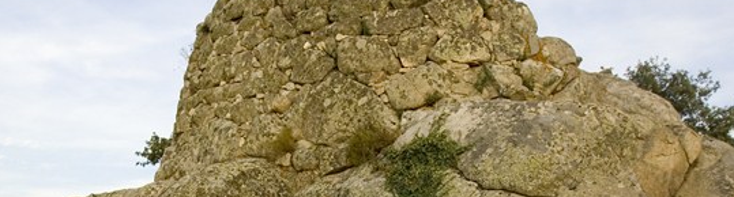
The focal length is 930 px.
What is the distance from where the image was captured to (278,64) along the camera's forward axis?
1137 cm

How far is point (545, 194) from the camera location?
26.8 feet

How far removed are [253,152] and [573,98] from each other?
151 inches

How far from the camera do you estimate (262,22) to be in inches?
468

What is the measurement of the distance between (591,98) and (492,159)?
3405 millimetres

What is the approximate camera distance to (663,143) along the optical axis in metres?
9.35

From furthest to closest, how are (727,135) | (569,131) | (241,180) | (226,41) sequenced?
1. (727,135)
2. (226,41)
3. (241,180)
4. (569,131)

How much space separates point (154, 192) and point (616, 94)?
6.06 m

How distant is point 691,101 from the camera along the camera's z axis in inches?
642

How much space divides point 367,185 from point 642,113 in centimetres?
337

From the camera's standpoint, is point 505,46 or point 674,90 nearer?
point 505,46

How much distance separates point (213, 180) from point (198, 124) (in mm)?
2102

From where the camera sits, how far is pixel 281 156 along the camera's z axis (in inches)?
433

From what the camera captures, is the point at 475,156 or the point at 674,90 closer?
the point at 475,156

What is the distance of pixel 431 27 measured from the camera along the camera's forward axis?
10.8 metres

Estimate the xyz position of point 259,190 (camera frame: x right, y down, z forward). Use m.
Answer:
(-1.20, 1.03, 10.30)

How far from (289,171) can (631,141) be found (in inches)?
155

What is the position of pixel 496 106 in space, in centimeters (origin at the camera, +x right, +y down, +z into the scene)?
(126, 8, 922)

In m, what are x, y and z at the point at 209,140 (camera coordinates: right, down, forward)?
(-2.02, 0.54, 11.77)

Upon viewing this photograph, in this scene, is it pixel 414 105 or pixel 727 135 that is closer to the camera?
pixel 414 105

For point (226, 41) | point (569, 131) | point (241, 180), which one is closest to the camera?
point (569, 131)

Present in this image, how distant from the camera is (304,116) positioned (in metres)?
10.9

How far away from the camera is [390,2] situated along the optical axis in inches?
437
